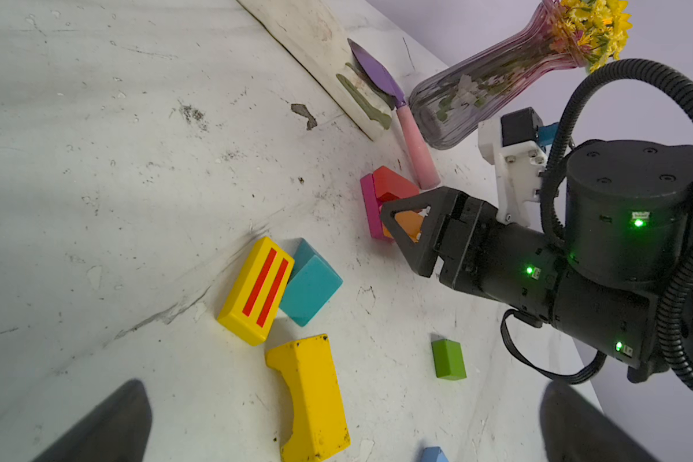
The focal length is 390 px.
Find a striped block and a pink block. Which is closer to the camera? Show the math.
Striped block: at (249, 311), depth ≈ 22.8 cm
Pink block: at (372, 207), depth ≈ 38.2 cm
Comparison: 22.8 < 38.2
Closer to the camera: striped block
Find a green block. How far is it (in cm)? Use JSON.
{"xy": [445, 350], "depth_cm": 36.3}
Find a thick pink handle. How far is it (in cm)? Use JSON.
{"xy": [414, 142], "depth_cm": 48.7}
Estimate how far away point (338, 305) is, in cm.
30.3
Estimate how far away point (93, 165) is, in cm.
21.2
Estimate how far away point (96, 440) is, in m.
0.08
